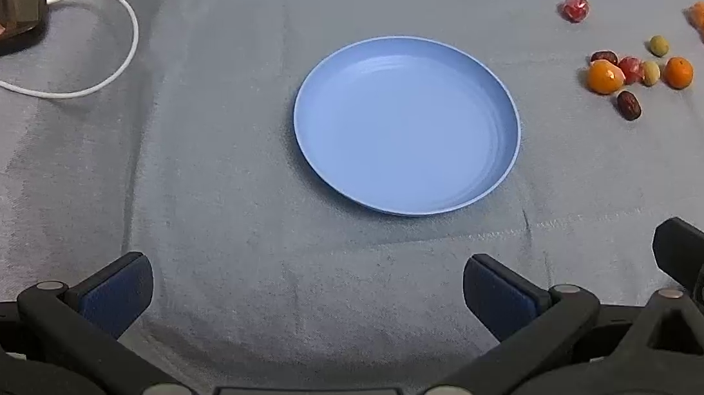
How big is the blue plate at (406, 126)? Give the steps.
Physical size ≈ 20.0 cm
Opposite edges: (294, 126), (520, 126)
Apparent size = 520 - 294 = 226 px
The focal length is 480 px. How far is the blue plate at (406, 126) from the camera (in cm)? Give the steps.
Depth = focal length · physical size / apparent size = 480 · 20.0 / 226 = 42.5 cm
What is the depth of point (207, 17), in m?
0.54
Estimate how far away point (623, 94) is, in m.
0.42
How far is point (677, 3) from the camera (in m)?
0.52
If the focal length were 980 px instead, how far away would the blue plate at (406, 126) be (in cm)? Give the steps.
Depth = focal length · physical size / apparent size = 980 · 20.0 / 226 = 86.7 cm
